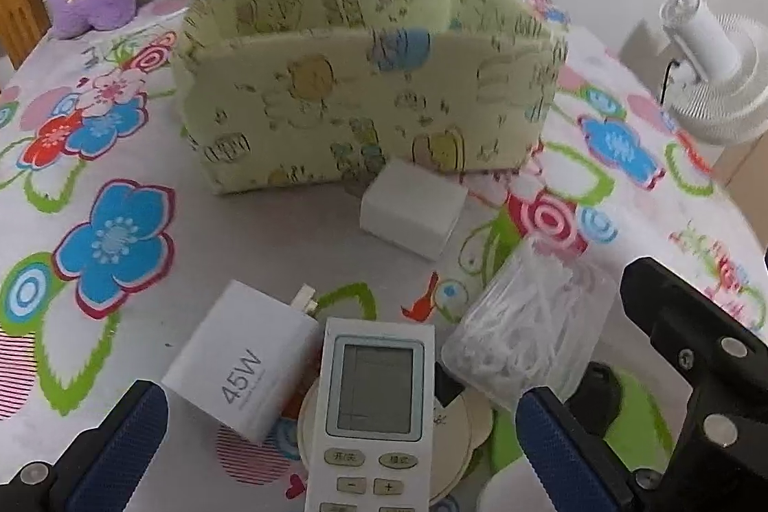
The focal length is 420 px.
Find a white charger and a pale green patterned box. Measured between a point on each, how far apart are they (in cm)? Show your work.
White charger: at (245, 358), depth ≈ 16.1 cm
Pale green patterned box: at (318, 67), depth ≈ 16.8 cm
Gap in the image plane ≈ 12.5 cm
Depth gap = 16.8 − 16.1 = 0.7 cm
Straight-line distance = √(gap in the image plane² + depth gap²) = √(12.5² + 0.7²) = 12.5 cm
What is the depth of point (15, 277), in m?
0.209
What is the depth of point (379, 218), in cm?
21.2
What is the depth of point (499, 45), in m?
0.170
